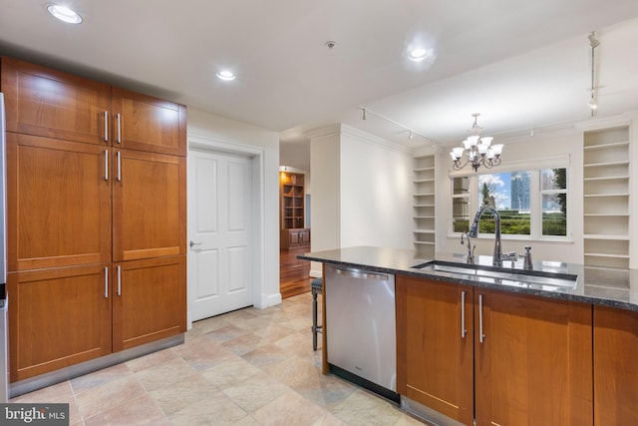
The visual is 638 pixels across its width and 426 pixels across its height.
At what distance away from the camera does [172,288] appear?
2809 millimetres

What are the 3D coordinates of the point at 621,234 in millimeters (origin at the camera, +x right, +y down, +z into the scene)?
(4860, 352, 4727)

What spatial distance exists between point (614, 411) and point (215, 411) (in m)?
2.06

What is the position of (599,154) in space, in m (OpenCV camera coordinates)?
(4.70, -0.99, 4.93)

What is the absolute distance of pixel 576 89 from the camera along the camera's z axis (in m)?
3.44

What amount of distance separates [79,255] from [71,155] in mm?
769

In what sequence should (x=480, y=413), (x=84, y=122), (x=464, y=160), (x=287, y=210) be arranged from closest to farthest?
(x=480, y=413) → (x=84, y=122) → (x=464, y=160) → (x=287, y=210)

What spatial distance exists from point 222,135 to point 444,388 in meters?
3.25

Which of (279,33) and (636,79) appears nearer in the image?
(279,33)

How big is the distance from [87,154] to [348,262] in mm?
2189

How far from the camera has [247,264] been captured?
13.0 ft

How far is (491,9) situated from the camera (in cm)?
166

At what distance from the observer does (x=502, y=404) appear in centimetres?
149

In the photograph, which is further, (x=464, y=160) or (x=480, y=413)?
(x=464, y=160)

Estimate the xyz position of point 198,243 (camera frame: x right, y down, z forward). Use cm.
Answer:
(-141, 36, 346)

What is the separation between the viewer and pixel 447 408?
1679 mm

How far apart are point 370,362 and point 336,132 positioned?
3703 millimetres

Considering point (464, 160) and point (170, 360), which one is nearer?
point (170, 360)

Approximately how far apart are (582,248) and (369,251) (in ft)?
15.2

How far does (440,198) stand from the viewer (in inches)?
255

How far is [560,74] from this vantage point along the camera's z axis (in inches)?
120

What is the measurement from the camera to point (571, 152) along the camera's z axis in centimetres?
506

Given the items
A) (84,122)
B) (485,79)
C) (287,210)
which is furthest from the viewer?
(287,210)
